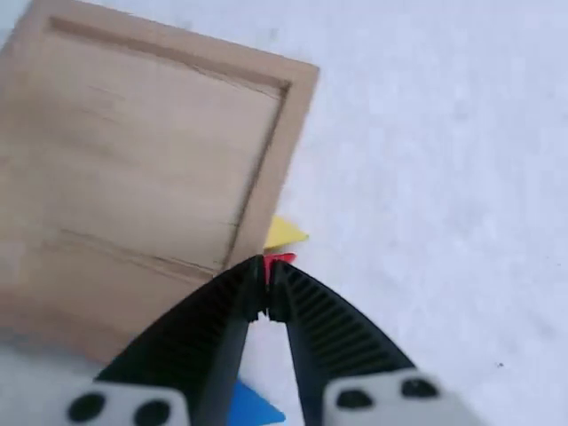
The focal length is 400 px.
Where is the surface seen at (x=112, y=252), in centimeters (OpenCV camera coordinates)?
(-6.9, 1.5, 15.3)

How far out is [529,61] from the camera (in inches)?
6.61

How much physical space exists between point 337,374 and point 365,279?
74 millimetres

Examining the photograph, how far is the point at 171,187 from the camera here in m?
0.157

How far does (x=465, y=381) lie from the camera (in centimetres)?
14.9

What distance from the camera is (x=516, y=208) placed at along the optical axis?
0.159m

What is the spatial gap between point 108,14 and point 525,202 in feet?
0.613

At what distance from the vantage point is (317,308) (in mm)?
106

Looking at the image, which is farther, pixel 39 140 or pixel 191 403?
pixel 39 140

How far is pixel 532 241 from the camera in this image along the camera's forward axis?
15.8 centimetres

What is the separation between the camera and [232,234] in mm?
154

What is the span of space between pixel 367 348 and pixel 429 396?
1.8cm

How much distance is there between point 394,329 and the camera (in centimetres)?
15.1

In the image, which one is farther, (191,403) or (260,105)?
(260,105)

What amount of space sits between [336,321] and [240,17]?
0.433 feet

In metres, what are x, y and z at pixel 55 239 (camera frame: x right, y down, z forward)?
(-0.092, 0.010, 0.154)

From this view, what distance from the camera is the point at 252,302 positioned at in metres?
0.114

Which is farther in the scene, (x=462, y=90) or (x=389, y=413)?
(x=462, y=90)

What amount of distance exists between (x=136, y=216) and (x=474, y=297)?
0.133 meters

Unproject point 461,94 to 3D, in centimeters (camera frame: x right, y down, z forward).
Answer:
(6.9, -4.9, 16.5)

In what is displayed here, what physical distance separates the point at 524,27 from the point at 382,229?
0.350ft
